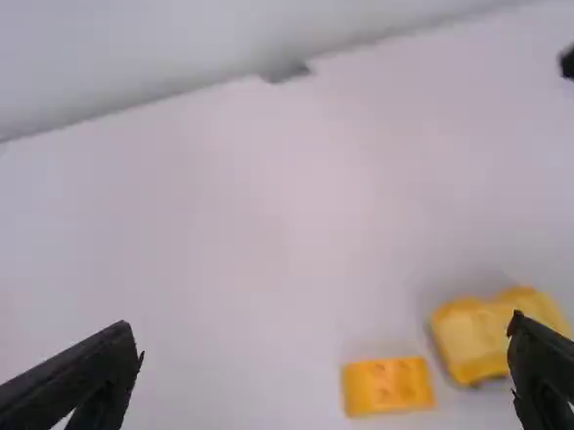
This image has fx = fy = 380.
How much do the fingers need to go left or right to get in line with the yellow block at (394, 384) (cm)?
right: 4.9 cm
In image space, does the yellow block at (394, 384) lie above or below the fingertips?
below
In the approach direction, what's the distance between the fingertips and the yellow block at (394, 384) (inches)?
4.1 in
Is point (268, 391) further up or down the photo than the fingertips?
down
